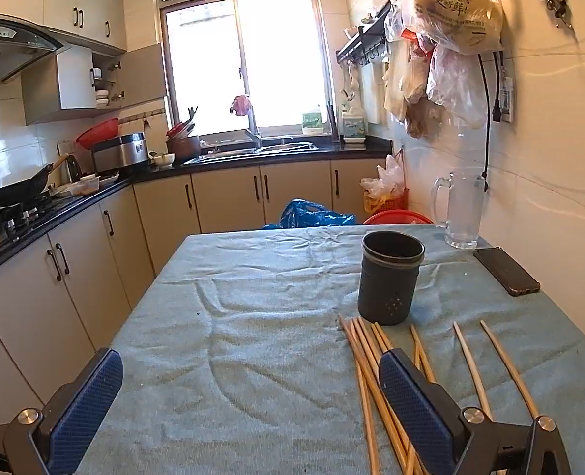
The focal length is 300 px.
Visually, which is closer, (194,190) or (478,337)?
(478,337)

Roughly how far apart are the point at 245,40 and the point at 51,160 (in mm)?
1533

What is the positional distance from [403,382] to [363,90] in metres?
1.957

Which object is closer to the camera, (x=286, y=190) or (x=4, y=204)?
(x=4, y=204)

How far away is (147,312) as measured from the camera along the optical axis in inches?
16.18

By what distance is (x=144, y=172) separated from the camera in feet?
5.046

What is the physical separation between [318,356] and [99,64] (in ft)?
7.805

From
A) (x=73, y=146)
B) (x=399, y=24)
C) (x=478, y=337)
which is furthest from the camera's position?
(x=73, y=146)

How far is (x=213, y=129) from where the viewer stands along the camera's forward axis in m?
2.044

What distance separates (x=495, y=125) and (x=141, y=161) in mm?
1678

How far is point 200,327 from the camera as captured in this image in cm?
38.0

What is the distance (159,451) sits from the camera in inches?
7.95

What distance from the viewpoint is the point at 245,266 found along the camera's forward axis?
543mm

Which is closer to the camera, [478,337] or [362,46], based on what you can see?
[478,337]

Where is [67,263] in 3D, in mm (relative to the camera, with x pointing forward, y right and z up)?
(926, -859, -83)

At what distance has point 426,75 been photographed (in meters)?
0.876

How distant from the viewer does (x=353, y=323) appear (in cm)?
37.9

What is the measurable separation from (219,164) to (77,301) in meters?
0.968

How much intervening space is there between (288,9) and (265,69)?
534mm

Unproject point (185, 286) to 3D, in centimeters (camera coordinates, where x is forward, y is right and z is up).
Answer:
(48.3, -18.0, -8.2)

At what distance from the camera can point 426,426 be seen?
2.79 inches

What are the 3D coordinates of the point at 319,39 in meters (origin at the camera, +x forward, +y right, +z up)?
(1.804, 0.238, 1.400)

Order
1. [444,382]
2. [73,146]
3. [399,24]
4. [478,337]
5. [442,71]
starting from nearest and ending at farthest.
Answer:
[444,382]
[478,337]
[442,71]
[399,24]
[73,146]
